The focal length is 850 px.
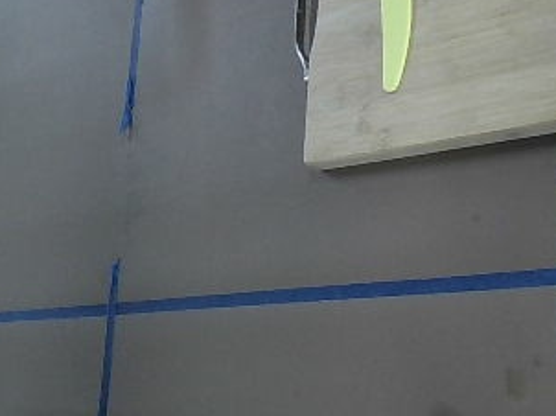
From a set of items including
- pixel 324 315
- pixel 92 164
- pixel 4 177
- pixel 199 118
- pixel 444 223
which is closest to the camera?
pixel 444 223

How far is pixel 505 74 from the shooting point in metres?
0.490

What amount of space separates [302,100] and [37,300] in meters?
0.327

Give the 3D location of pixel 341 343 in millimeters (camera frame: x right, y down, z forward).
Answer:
(41, 88, 549)

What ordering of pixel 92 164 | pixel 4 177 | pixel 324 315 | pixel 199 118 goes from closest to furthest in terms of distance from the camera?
pixel 324 315 → pixel 199 118 → pixel 92 164 → pixel 4 177

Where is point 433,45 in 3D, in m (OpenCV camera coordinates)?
(0.097, -0.102, 0.530)

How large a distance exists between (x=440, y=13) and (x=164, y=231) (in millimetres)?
285

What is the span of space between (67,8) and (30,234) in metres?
0.220

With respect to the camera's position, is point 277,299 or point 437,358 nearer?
point 437,358

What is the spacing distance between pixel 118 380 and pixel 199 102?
0.754ft

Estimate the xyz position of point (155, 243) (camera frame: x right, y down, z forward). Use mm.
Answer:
(-96, 29, 693)

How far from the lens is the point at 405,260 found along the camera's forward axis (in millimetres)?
529

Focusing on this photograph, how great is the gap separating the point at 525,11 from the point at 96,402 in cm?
44.9

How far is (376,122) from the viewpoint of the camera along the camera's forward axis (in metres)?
0.547

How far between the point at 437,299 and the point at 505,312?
0.047 metres

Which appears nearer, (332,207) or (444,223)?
(444,223)

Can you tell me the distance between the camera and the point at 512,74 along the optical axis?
487mm

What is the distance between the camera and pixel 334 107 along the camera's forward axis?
57.4 centimetres

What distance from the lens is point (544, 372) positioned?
17.76 inches

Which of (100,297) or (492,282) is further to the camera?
(100,297)

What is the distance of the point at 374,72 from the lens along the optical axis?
0.557m

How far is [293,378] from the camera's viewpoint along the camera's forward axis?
0.569 meters

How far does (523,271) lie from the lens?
0.472m
